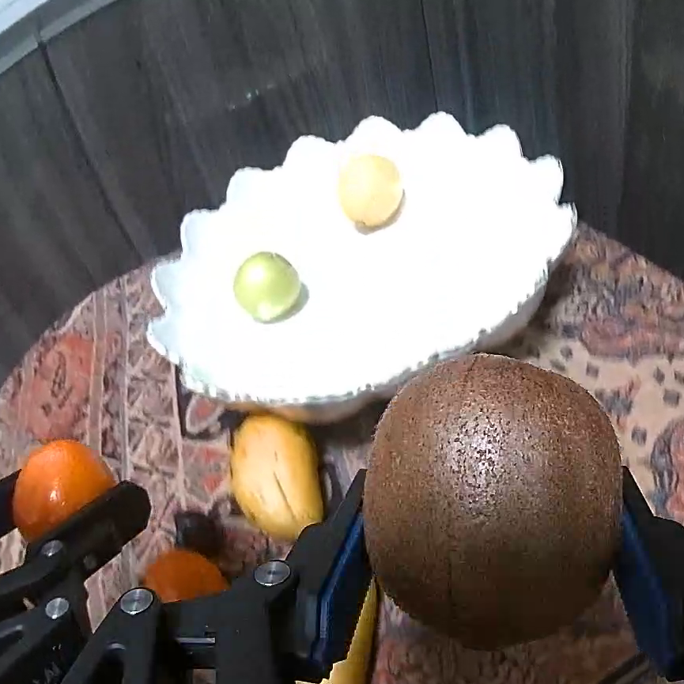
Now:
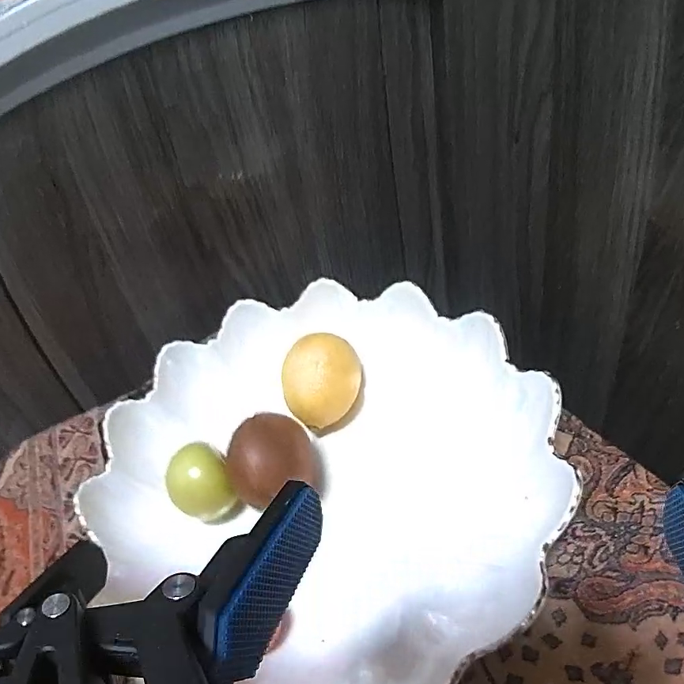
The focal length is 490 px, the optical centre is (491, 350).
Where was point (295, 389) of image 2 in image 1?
[348, 199]
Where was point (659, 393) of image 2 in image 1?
[657, 204]
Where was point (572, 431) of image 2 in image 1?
[582, 231]
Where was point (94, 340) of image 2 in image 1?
[164, 200]
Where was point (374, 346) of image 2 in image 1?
[414, 164]
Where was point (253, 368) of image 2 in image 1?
[312, 186]
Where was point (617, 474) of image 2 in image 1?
[619, 258]
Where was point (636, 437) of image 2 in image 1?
[643, 254]
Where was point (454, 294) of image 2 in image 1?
hidden
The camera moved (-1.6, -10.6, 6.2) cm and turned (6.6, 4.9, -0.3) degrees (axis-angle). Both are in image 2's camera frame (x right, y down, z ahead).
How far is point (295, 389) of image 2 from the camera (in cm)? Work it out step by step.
Match in image 1: (348, 199)
Lens distortion: too large to triangulate
Depth by eye ~ 29.1 cm
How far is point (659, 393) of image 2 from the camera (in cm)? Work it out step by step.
Match in image 1: (657, 204)
Lens distortion: too large to triangulate
Depth by eye ~ 33.8 cm
